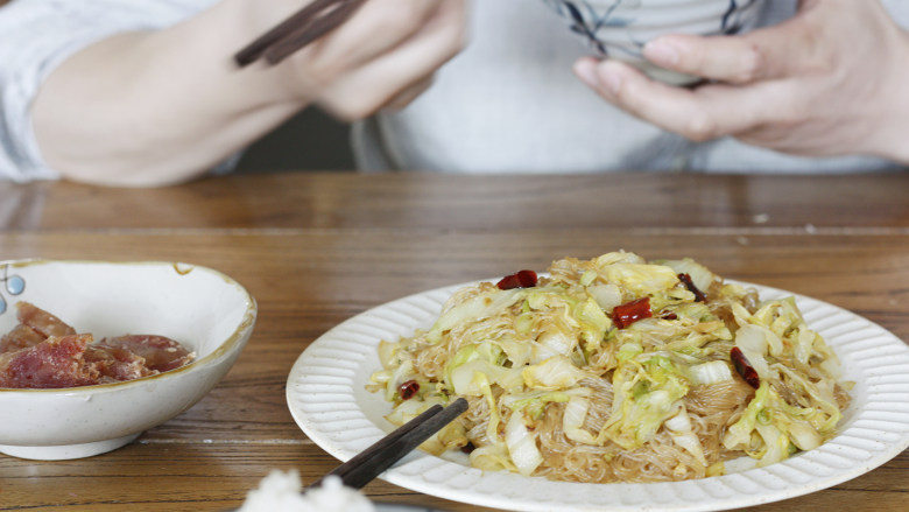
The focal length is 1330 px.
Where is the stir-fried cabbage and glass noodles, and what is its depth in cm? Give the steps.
Location: (617, 374)
Opposite edges: (379, 371), (844, 385)
Size in pixels = √((844 − 379)² + (385 − 371)²) = 465 px
Real size ≈ 19.0 cm
Depth = focal length × real size ÷ size in pixels = 1330 × 19.0 ÷ 465 = 54.3 cm
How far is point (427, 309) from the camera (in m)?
0.643
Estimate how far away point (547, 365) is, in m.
0.536
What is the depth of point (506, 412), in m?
0.539
